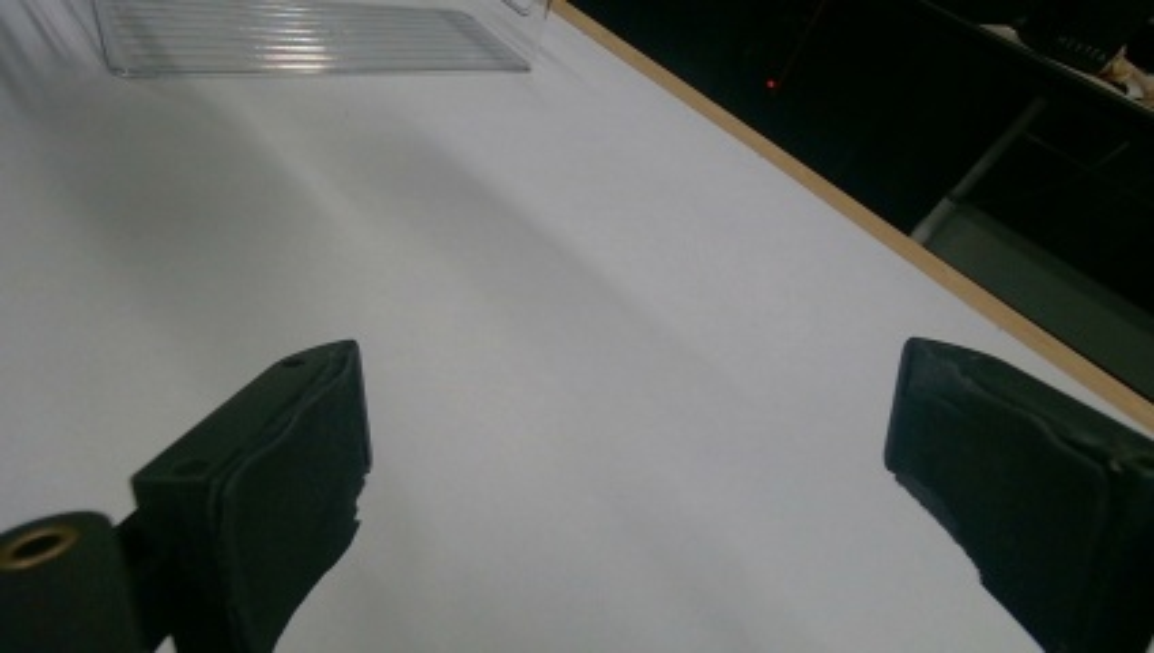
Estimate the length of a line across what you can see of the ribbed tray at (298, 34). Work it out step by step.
Physical span ≈ 25.2 cm
Edge pixels: (99, 39), (537, 39)
Span in pixels = 537 - 99 = 438 px
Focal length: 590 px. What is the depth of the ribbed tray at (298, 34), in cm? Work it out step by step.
Depth = focal length × physical span / span in pixels = 590 × 25.2 / 438 = 33.9 cm
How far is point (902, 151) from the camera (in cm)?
151.8
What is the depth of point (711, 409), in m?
0.236
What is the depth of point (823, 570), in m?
0.199
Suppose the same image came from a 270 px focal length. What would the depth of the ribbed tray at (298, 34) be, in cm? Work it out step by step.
Depth = focal length × physical span / span in pixels = 270 × 25.2 / 438 = 15.5 cm
